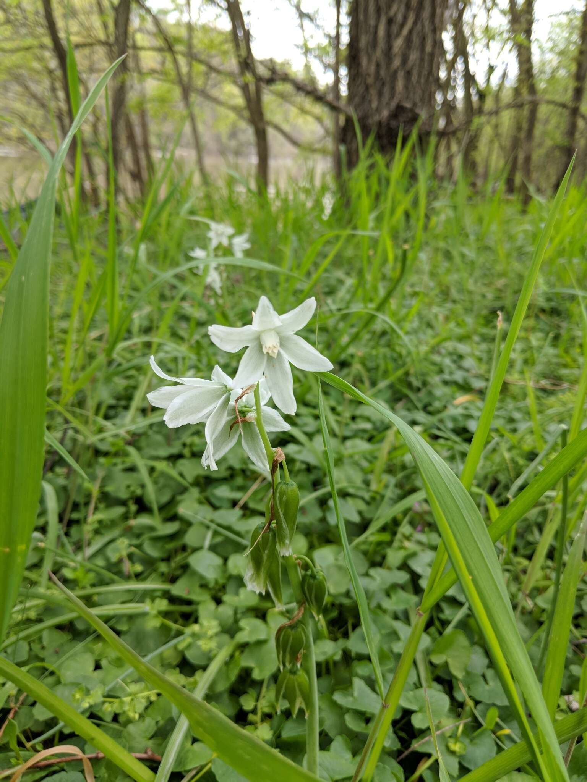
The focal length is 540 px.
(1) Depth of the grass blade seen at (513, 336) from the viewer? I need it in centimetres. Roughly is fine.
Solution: 19 centimetres.
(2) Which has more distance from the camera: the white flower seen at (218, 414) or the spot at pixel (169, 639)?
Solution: The spot at pixel (169, 639).
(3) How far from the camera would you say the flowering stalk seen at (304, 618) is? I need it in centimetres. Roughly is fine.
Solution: 21 centimetres.
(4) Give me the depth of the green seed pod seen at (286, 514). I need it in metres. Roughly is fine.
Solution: 0.18 metres.
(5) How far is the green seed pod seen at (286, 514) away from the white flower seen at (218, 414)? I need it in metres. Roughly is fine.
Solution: 0.05 metres.
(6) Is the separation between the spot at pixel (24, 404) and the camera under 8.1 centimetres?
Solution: No.
